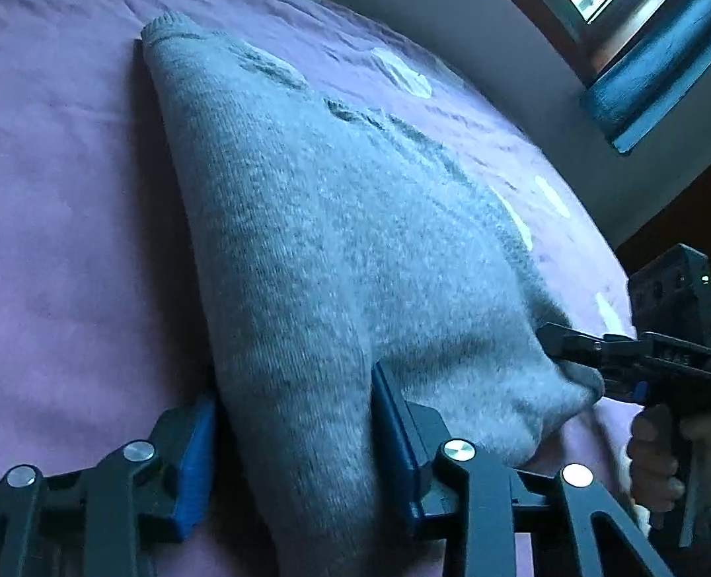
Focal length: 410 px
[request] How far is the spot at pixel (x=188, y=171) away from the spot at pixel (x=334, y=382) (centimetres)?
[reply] roughly 8.2 cm
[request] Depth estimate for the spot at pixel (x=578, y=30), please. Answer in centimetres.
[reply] Roughly 89.3 cm from the viewpoint.
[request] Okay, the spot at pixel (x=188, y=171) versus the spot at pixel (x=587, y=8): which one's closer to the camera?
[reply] Should be the spot at pixel (x=188, y=171).
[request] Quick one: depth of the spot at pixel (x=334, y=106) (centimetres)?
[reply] Somewhere near 23.7 cm.
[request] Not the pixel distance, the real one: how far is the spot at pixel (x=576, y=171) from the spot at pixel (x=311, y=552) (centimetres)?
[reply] Close to 156.1 cm.
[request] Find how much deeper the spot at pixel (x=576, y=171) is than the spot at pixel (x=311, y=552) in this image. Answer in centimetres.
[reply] Just about 122.6 cm.
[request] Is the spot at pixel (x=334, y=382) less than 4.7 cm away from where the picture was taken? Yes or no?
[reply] No
